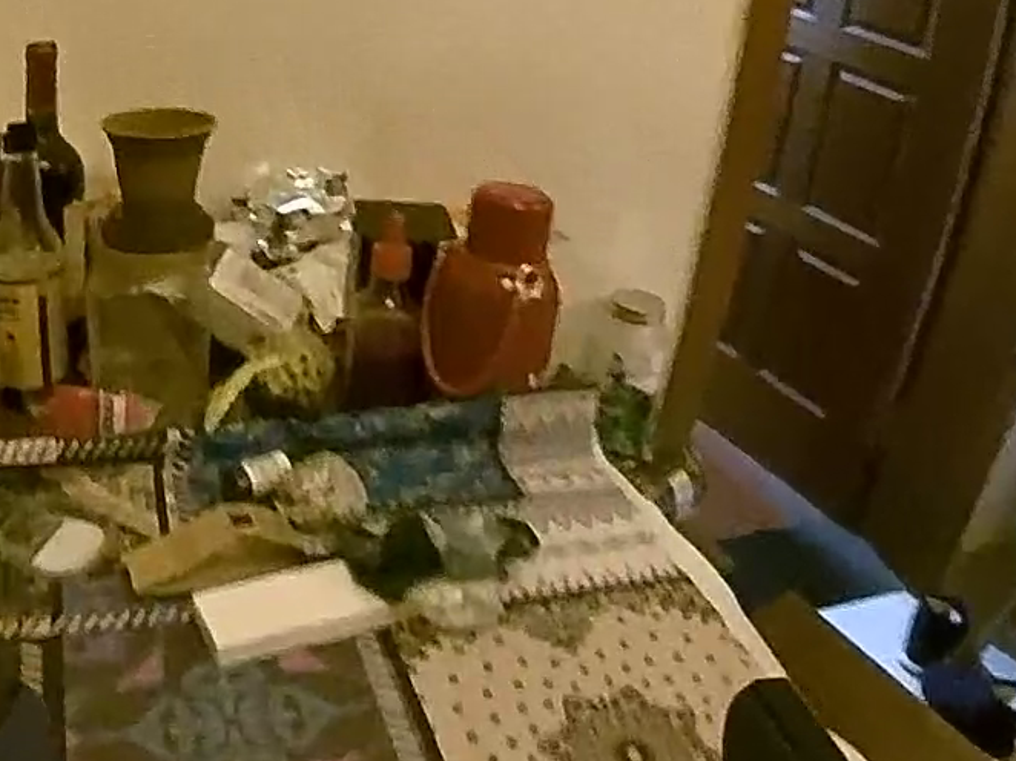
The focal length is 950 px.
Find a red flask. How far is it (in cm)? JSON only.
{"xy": [498, 290], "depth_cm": 68.7}
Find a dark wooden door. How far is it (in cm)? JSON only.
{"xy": [893, 65], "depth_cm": 156.2}
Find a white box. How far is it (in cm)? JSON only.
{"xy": [290, 612], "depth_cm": 54.3}
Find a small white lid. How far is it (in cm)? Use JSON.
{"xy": [68, 543], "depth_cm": 59.2}
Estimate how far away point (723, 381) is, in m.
2.160
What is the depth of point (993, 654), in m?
1.486
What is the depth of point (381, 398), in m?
0.746
